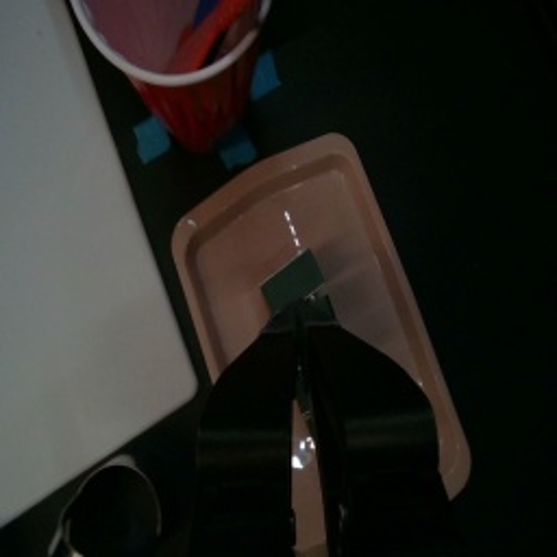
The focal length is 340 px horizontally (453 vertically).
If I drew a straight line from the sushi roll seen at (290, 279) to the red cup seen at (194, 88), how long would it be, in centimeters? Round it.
11cm.

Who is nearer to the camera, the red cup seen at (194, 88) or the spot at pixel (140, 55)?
The red cup seen at (194, 88).

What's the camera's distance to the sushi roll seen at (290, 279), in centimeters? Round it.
23cm.

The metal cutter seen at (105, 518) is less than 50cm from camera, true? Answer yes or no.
Yes.

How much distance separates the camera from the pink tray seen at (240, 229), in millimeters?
262mm.

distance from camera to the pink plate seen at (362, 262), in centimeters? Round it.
26cm.

